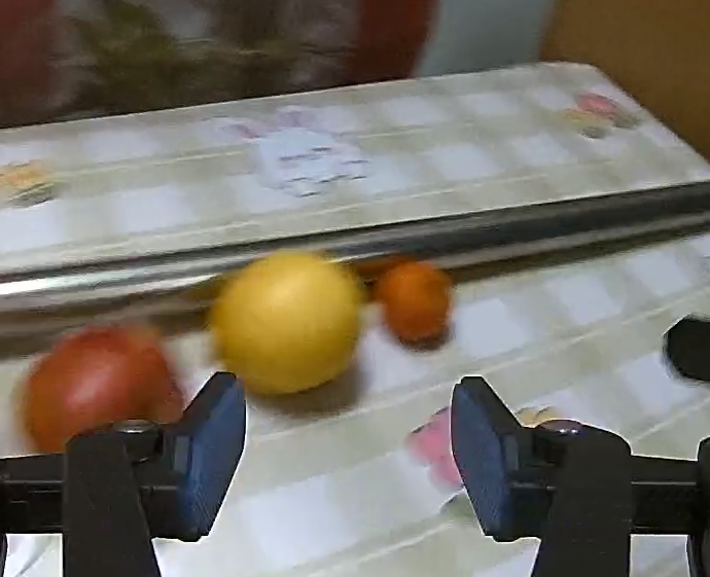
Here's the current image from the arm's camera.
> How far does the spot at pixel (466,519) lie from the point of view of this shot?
0.281 meters
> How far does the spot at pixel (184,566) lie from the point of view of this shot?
0.239 meters
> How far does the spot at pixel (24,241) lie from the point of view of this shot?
0.330 meters
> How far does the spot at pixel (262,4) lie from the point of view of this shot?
0.620 meters
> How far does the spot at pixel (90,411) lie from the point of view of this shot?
0.220 meters
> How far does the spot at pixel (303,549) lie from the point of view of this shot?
0.254 meters
